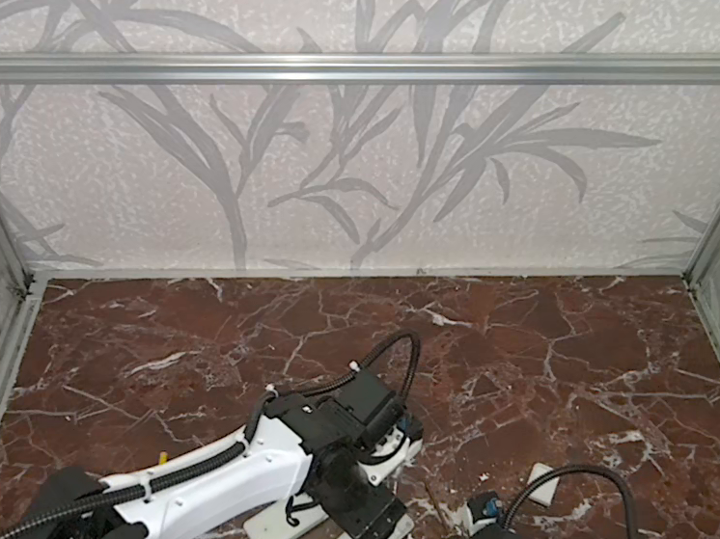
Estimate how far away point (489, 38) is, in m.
0.970
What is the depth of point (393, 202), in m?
1.189
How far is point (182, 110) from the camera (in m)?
1.042
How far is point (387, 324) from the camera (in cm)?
118.9
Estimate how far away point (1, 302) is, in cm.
124.6
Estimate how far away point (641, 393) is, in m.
1.099
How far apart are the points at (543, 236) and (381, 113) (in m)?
0.385
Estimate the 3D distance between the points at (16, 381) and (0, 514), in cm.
23.1
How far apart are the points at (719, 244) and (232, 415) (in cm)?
86.6
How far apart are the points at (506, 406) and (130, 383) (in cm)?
57.9
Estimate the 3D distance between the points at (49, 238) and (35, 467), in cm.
42.6
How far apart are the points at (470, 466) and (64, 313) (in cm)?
71.2
